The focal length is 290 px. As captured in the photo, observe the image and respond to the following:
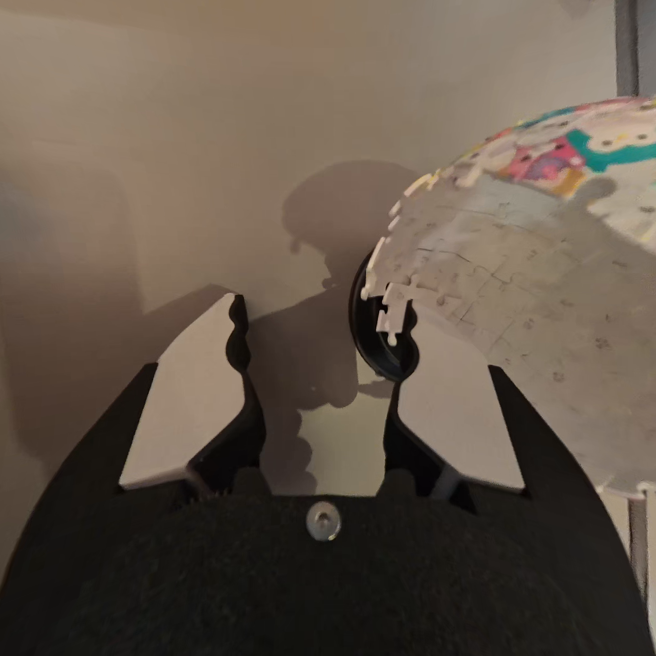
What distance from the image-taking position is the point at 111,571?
0.044 metres

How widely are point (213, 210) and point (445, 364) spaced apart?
0.398 ft

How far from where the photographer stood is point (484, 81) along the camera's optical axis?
0.174 meters

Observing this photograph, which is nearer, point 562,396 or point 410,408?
point 410,408

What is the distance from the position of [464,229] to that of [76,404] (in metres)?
0.168

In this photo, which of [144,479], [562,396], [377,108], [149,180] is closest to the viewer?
[144,479]

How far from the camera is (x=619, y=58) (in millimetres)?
208

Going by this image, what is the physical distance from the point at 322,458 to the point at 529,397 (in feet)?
0.354

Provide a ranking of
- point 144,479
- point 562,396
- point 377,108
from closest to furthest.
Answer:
1. point 144,479
2. point 562,396
3. point 377,108

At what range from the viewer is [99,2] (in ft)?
0.374

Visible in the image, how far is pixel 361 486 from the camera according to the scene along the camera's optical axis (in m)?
0.172

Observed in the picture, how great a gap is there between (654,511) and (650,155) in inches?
14.91

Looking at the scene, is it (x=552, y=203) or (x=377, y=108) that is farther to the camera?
(x=377, y=108)

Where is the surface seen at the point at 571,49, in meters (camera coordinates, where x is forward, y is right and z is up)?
(0.193, 0.166, 0.190)

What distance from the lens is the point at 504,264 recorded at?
8.5cm

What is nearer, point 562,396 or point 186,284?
point 562,396

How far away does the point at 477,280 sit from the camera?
9.5 cm

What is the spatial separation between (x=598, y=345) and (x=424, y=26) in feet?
0.648

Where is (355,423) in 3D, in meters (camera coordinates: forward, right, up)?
(0.167, 0.016, -0.055)

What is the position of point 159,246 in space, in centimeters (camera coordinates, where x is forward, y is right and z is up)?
(12.9, -7.6, 3.7)

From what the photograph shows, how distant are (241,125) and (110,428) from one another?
5.42 inches

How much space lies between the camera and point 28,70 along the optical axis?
0.359 feet

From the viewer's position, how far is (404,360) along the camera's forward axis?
0.344 ft
